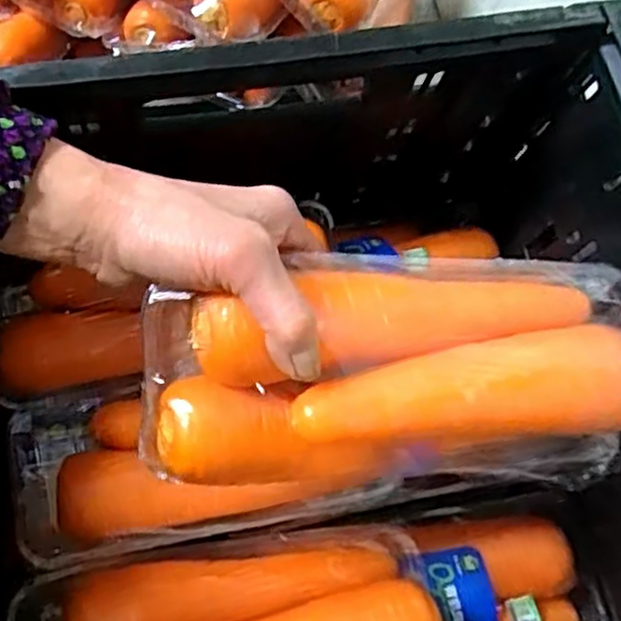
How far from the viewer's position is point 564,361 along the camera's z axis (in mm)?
327

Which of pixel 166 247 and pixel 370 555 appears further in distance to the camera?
pixel 370 555

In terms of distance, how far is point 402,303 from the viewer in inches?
12.57

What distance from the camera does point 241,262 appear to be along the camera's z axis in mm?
269

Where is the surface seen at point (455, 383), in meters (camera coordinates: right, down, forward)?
(0.055, 0.027, 0.310)

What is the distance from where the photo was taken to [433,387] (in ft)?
1.004

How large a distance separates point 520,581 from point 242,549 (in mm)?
168

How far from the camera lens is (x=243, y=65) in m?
0.352

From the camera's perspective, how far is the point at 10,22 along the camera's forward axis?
1.672 feet

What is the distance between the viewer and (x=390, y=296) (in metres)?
0.316

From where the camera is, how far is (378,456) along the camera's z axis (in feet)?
1.095

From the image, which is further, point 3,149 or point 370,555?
point 370,555

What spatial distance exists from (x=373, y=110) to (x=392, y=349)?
0.173 meters

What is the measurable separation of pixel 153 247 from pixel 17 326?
199 millimetres

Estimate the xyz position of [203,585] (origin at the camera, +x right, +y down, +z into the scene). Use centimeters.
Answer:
(-6.3, 14.8, 41.2)

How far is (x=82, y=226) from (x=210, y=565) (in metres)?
0.233

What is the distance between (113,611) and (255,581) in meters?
0.081

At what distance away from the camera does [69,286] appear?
42.4 centimetres

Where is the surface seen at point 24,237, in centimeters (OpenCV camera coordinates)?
(-12.1, -3.0, 28.2)

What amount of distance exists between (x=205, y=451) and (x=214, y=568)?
0.494 feet
